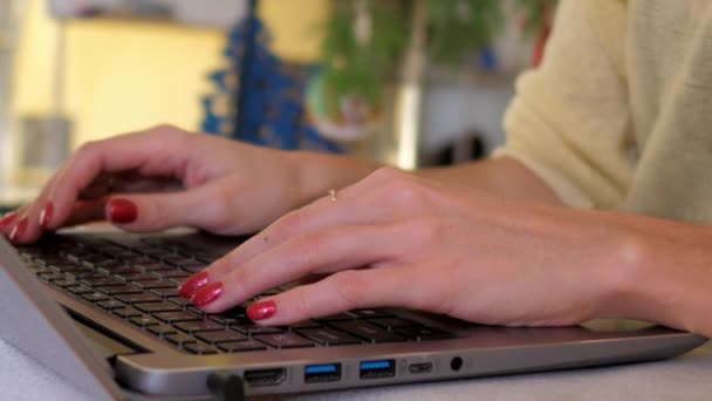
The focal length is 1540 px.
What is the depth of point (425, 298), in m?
0.589
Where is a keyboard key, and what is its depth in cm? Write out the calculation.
Position in the image: (367, 331)
Edge pixels: (330, 323), (404, 340)
Size in the image = √((404 - 330)² + (340 - 323)²) = 76 px
Real size ≈ 2.8 cm
Distance from the camera = focal length × real size / size in the image = 1540 × 2.8 / 76 = 56.7 cm
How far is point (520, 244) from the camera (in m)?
0.602
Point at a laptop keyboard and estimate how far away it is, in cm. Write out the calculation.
Position in the image: (173, 317)
Edge pixels: (19, 250), (444, 338)
Size in the image = √((444 - 19)² + (338 - 250)²) = 434 px
Real size ≈ 17.3 cm
Distance from the camera = focal length × real size / size in the image = 1540 × 17.3 / 434 = 61.4 cm
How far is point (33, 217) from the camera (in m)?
0.811
